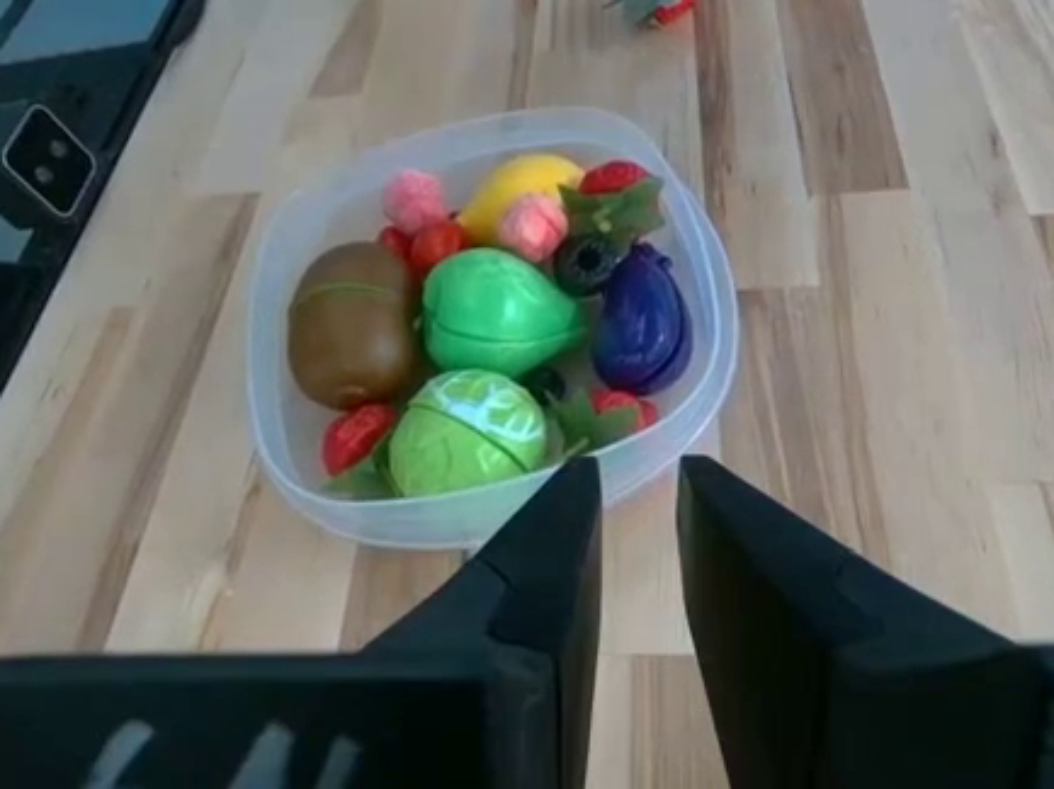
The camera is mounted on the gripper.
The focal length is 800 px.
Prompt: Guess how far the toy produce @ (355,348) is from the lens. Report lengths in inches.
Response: 11.2 in

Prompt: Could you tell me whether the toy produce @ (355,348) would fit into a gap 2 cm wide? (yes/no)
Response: No

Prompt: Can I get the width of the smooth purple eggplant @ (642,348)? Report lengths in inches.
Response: 1.2 in

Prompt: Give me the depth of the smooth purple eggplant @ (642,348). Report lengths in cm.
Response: 27.8 cm

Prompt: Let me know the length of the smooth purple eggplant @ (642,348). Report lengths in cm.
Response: 5.5 cm

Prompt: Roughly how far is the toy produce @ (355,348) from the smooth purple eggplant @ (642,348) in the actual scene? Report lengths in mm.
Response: 102 mm

